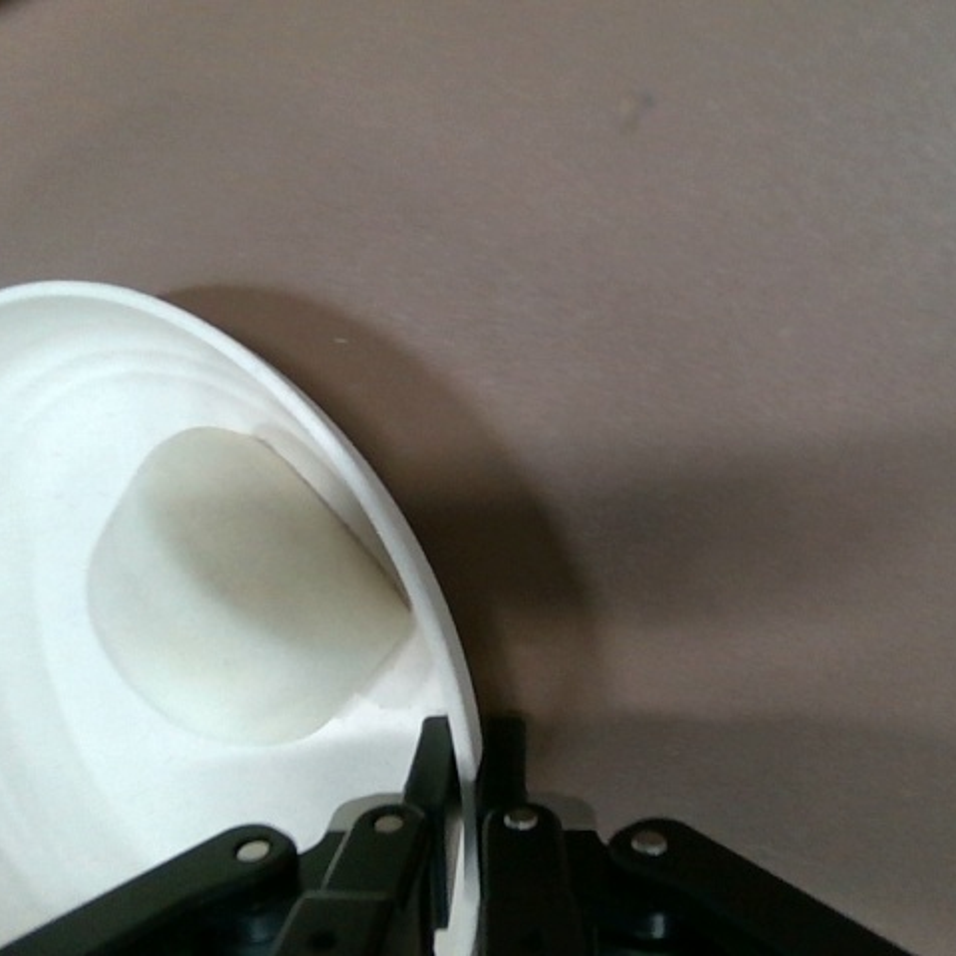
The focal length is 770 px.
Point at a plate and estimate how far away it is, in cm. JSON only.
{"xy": [2, 600], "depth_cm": 21.7}
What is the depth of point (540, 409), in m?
0.147
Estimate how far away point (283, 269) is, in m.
0.165
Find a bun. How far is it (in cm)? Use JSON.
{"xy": [241, 600], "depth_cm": 16.1}
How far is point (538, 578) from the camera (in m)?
0.154
